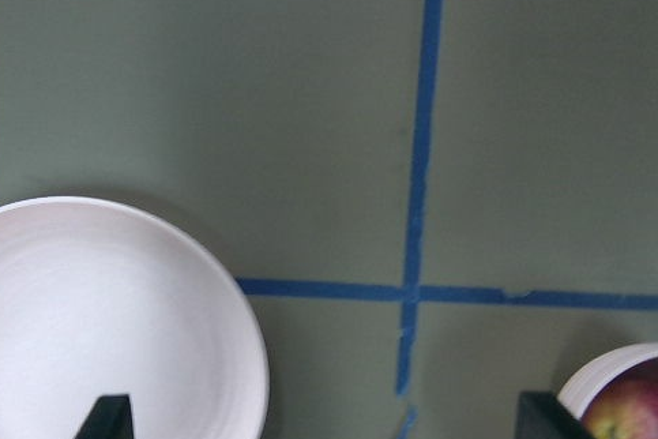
Relative to the gripper, how far over to the left or right is the apple at (645,416) (centimeters)?
Answer: 17.7 cm right
Relative to the gripper, how far over to the left or right is the plate at (57,303) (centimeters)?
Answer: 13.7 cm left
vertical offset, wrist-cam image, gripper line to the apple at (645,416)
Answer in centimeters.
Answer: 7.7 cm down
In the direction the gripper is pointing, how far off is the apple at (645,416) (centimeters)?
Answer: about 16.4 cm
Estimate how much forward motion is left before the fingertips draw level with the plate at (57,303). Answer in centimeters.
Answer: about 19.0 cm
